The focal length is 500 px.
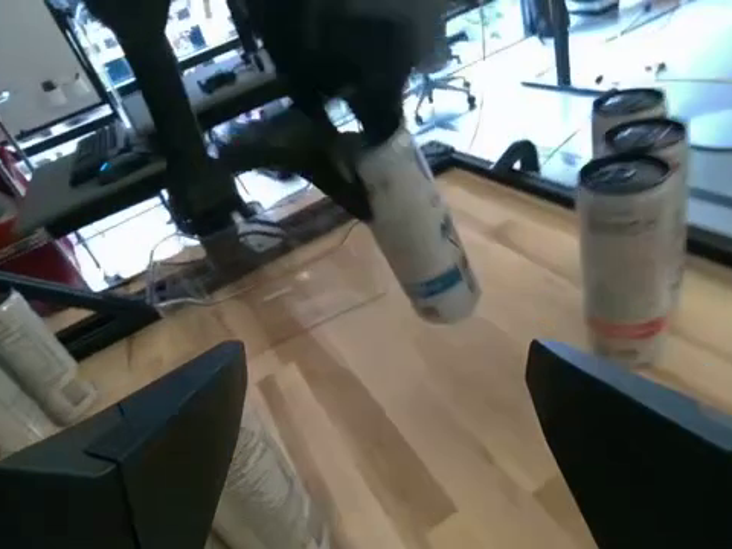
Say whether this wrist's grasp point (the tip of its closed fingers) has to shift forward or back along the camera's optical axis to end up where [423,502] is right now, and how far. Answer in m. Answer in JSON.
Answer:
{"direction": "forward", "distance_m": 0.238}

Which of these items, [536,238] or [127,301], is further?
[127,301]

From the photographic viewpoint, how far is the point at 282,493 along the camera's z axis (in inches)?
11.33

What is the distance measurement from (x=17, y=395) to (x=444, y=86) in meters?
3.49

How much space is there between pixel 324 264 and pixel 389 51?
0.41 m

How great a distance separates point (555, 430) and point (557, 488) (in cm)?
27.5

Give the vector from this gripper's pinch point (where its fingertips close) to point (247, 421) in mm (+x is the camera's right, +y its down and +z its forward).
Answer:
(-69, 60, 152)

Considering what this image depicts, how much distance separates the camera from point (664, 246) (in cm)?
33.0

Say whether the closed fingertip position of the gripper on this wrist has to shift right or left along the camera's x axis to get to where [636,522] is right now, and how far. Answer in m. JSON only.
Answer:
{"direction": "right", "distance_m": 0.034}

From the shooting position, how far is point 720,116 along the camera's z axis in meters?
2.37

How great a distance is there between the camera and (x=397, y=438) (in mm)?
398

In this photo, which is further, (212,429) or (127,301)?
(127,301)

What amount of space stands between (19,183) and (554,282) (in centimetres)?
226.8

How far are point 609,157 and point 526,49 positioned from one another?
391.8 cm

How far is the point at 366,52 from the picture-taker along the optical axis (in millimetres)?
268

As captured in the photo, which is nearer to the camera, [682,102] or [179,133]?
[179,133]

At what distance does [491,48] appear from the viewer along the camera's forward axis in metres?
3.74

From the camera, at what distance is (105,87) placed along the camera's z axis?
2565 mm

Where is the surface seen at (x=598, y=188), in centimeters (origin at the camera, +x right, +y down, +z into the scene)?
(15.0, -5.6, 32.4)

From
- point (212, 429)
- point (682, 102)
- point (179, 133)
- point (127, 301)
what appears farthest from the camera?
point (682, 102)

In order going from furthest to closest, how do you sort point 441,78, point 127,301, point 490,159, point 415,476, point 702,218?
point 441,78, point 702,218, point 490,159, point 127,301, point 415,476

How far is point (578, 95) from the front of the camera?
306.9cm

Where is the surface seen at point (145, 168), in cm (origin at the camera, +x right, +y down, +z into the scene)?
(-48.4, -23.2, 106.2)

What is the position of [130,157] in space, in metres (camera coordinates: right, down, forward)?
(-0.527, -0.261, 1.079)

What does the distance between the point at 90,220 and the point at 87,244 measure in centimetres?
188.3

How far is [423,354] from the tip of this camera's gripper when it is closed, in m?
0.36

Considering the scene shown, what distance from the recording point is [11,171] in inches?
78.14
